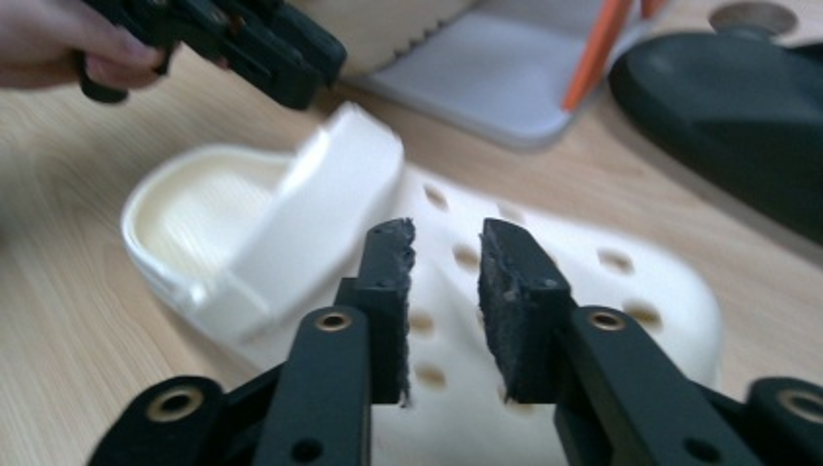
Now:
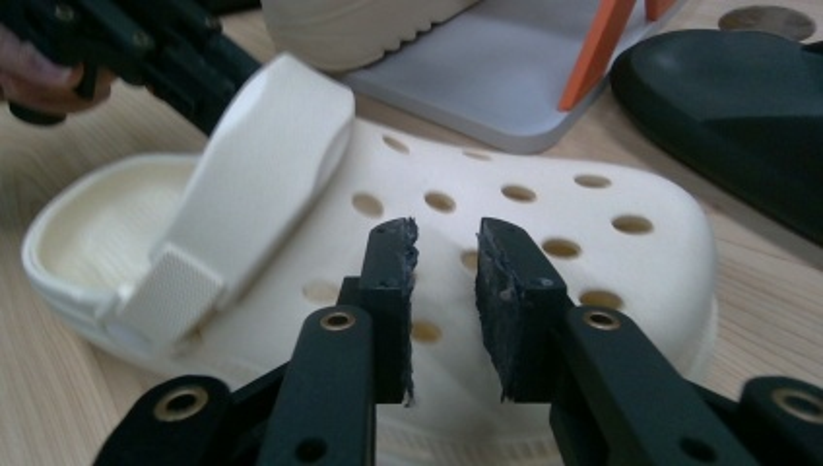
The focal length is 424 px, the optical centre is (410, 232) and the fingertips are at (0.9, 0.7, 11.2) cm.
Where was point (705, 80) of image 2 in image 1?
[696, 82]
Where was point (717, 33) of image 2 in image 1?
[708, 37]
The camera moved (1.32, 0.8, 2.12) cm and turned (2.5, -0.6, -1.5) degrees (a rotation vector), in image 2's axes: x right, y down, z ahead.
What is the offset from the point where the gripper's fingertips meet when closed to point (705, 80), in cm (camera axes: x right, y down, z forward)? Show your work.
Match in image 1: (696, 82)
Lens distortion: small
Corrected for the turn = (696, 82) rotated by (-2.5, 0.6, 1.5) degrees = (702, 109)
Shift in y = 109 − 80 = 29 px
Pixels from centre = 109 − 232 = -123 px
Depth = (focal length × move down − pixels from centre × move ahead) / shift = (424 × 0.8 − (-123) × 2.12) / 29 = (339.2 − (-260.76)) / 29 = 599.96 / 29 = 20.7 cm
Right of the camera ≈ 14.6 cm
Down from the camera ≈ -7.5 cm
Offset = (right, down, depth) − fingertips = (14.6, -7.5, 20.7) − (0.9, 0.7, 11.2) = (13.7, -8.2, 9.5) cm
Between the fingers? no
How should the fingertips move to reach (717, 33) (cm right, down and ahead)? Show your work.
Match in image 1: (708, 37)
Lens distortion: small
Corrected for the turn = (708, 37) rotated by (-2.5, 0.6, 1.5) degrees = (714, 65)
Shift in y = 65 − 33 = 32 px
Pixels from centre = 65 − 232 = -167 px
Depth = (focal length × move down − pixels from centre × move ahead) / shift = (424 × 0.8 − (-167) × 2.12) / 32 = (339.2 − (-354.04)) / 32 = 693.24 / 32 = 21.7 cm
Right of the camera ≈ 15.9 cm
Down from the camera ≈ -10.3 cm
Offset = (right, down, depth) − fingertips = (15.9, -10.3, 21.7) − (0.9, 0.7, 11.2) = (15.0, -11.0, 10.5) cm
Between the fingers? no
